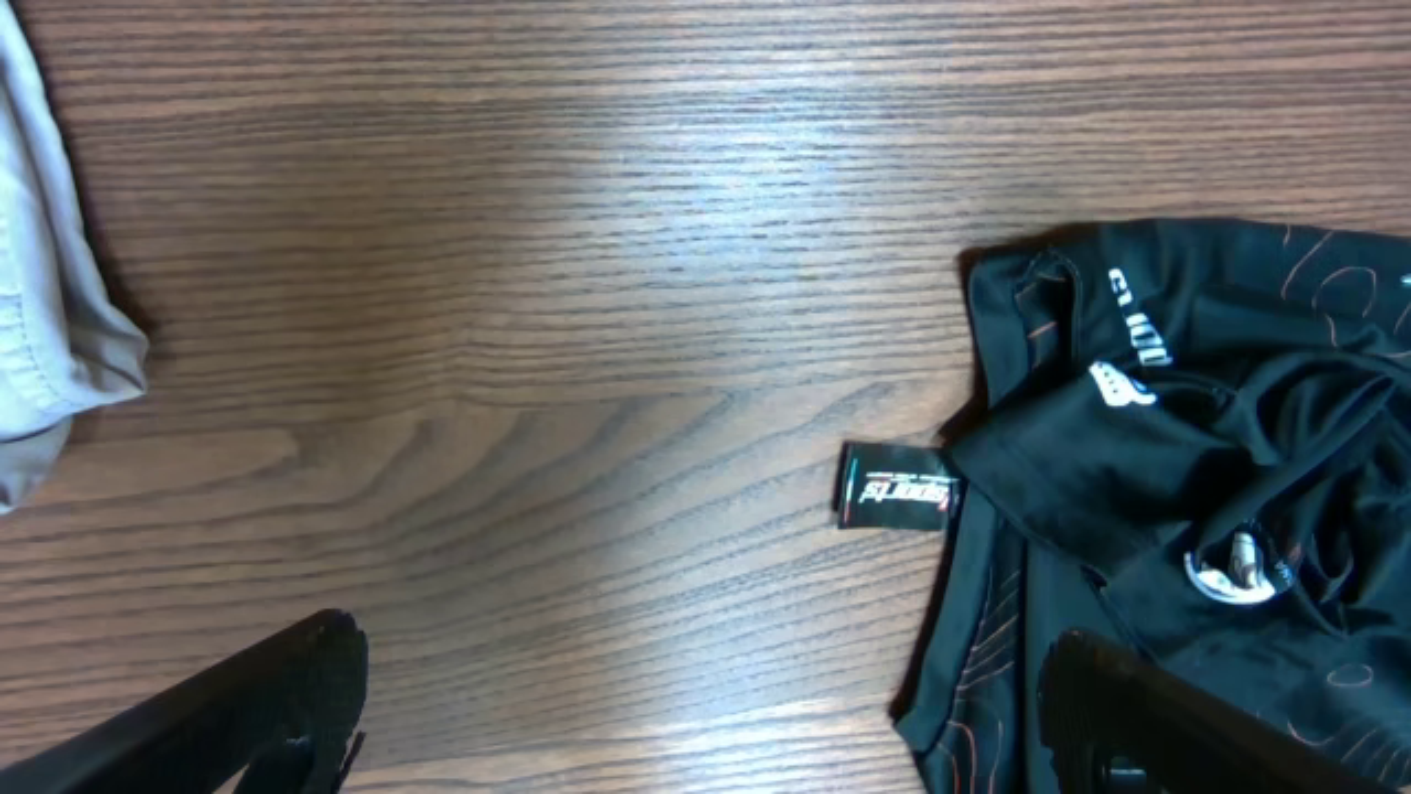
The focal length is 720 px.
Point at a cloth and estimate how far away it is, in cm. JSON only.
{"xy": [71, 342], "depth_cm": 17.2}
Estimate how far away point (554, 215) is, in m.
0.21
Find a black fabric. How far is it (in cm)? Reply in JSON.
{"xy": [1231, 431], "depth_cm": 22.4}
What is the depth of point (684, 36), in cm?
20.3
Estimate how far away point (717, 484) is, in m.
0.24
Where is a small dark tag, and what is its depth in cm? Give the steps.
Location: (898, 488)
Edges: (898, 527), (900, 446)
Size in pixels = √((900 - 898)² + (527 - 446)²) = 81 px
Real size ≈ 2.9 cm
Distance = focal length · real size / size in pixels = 720 · 2.9 / 81 = 25.8 cm
